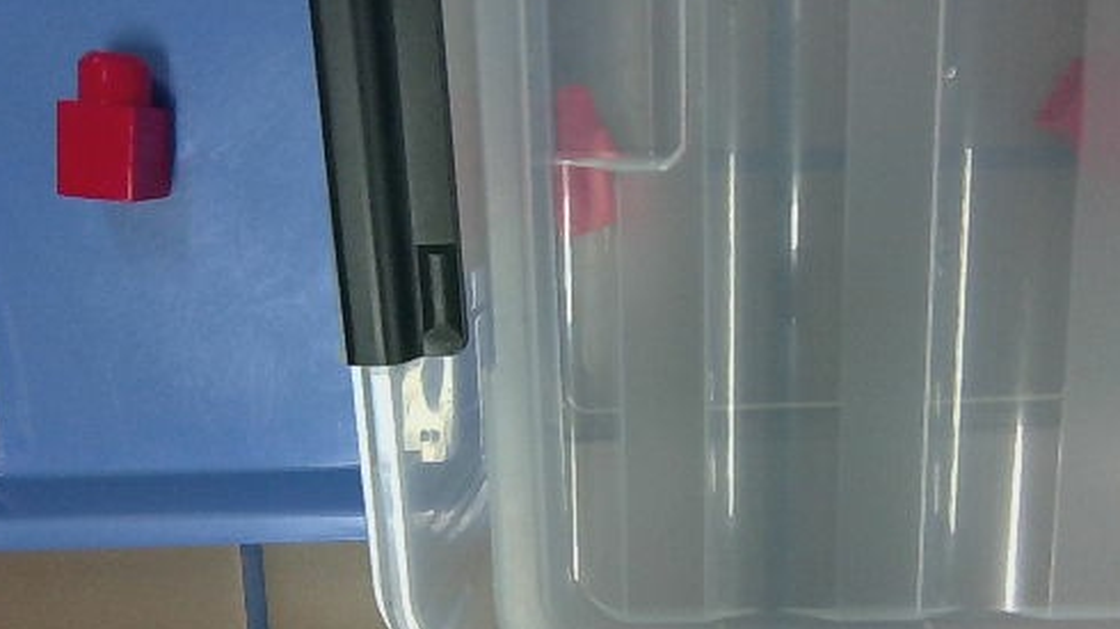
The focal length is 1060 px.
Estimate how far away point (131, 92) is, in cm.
42.7
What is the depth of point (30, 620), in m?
0.496
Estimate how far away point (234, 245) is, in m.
0.458
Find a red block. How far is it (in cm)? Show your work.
Pixel: (115, 138)
Edges: (114, 53), (114, 200)
Apparent size = 200 - 53 = 147 px
True size ≈ 5.9 cm
Distance = focal length · true size / apparent size = 1060 · 5.9 / 147 = 42.5 cm
